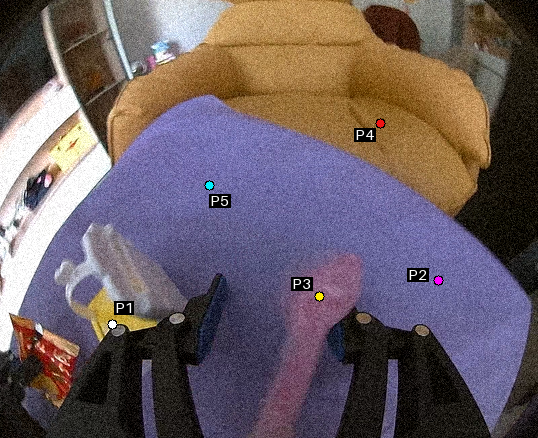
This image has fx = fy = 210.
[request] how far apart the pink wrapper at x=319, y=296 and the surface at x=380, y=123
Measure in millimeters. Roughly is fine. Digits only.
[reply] 349
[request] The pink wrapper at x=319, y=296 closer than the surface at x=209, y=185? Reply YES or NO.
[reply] YES.
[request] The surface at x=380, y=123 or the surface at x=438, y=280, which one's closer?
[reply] surface at x=438, y=280
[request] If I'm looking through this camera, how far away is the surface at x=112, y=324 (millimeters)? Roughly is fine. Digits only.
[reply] 91
